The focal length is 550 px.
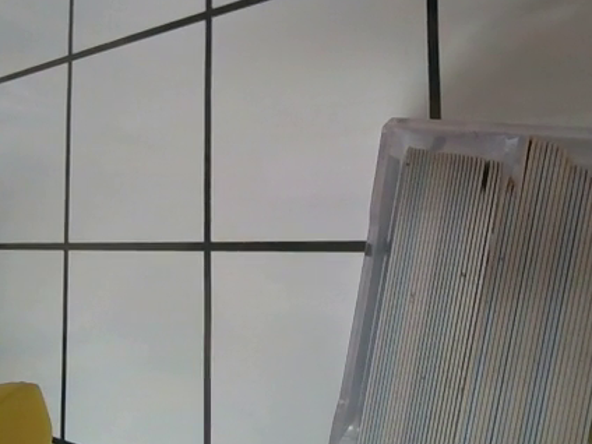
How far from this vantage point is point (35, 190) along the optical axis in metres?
0.305

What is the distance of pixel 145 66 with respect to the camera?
25.7cm

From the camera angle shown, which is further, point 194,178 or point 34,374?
point 34,374

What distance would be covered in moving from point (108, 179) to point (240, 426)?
0.133 metres

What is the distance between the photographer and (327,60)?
0.660 ft

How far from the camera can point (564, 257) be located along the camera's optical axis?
0.352 ft

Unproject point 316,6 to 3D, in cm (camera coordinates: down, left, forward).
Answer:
(-8.1, -0.8, 20.4)

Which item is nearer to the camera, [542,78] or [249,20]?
[542,78]

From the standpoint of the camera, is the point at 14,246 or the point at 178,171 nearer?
the point at 178,171

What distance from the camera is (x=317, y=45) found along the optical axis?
0.204 metres

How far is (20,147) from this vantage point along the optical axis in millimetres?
316

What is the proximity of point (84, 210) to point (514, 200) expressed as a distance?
0.743 ft

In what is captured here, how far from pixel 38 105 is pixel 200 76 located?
12.4cm

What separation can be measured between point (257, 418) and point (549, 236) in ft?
0.472

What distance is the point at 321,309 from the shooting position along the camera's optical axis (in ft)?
0.655

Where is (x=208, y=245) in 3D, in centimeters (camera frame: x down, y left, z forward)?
(1.0, 3.6, 23.1)

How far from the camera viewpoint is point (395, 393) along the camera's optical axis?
0.404ft
